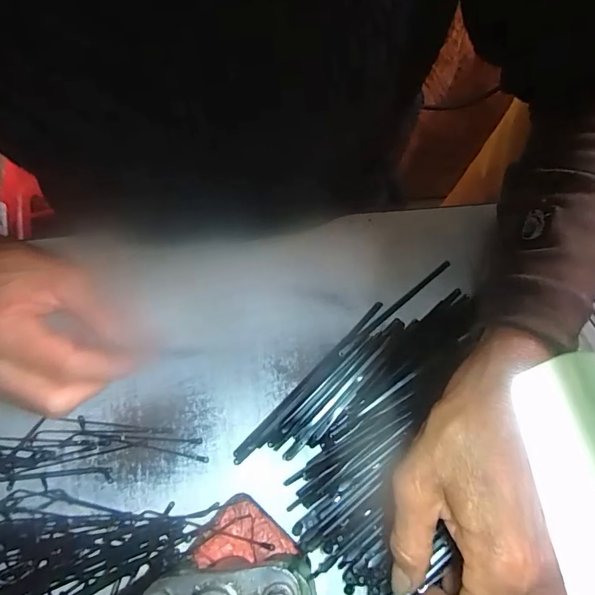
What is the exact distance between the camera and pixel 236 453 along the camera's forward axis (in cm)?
26.7

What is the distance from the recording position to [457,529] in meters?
0.18

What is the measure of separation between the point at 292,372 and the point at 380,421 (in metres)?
0.06

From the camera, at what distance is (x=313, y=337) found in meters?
0.28

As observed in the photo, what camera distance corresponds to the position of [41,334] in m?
0.22

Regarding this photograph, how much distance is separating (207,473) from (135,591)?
69 millimetres

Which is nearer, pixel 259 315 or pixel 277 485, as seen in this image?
pixel 277 485

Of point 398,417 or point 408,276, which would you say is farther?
point 408,276

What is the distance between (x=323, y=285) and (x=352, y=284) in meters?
0.02

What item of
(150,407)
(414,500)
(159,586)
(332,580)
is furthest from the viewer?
(150,407)

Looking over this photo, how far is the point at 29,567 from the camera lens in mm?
254

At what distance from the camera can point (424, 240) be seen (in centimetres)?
29.7

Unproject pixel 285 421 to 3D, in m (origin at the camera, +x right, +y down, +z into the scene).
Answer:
(-0.007, 0.078, 0.269)

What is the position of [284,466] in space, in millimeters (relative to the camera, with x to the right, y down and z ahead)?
(-8, 104, 262)

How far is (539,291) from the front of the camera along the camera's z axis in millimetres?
200

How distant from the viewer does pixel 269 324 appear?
0.950 feet

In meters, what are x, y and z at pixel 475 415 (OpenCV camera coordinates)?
(0.083, 0.055, 0.191)

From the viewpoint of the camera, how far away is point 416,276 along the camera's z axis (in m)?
0.29

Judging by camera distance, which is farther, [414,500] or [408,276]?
[408,276]

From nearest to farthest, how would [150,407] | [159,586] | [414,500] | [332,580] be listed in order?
[414,500]
[159,586]
[332,580]
[150,407]

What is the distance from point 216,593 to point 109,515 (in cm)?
9.5

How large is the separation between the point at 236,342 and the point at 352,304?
0.08 meters

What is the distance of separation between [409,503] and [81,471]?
20.0cm
